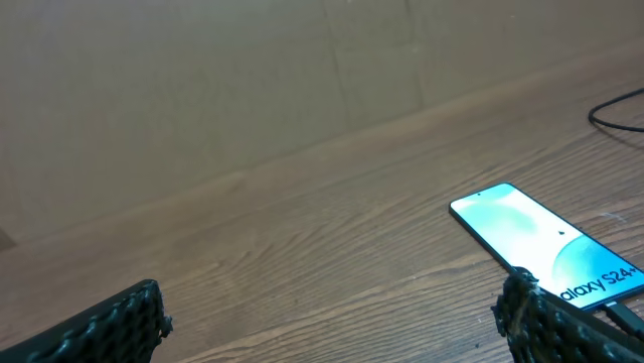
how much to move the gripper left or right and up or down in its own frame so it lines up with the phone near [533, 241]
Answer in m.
right by 0.188 m, then down by 0.101 m
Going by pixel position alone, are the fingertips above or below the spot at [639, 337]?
above
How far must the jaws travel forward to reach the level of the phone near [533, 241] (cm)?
approx. 16.6 cm
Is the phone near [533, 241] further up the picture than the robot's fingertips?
yes
